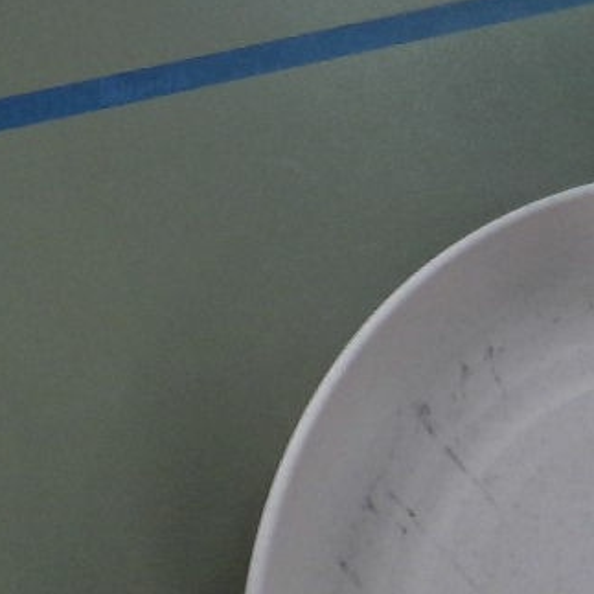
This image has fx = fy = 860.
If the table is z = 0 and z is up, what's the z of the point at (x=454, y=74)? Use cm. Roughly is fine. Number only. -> 0
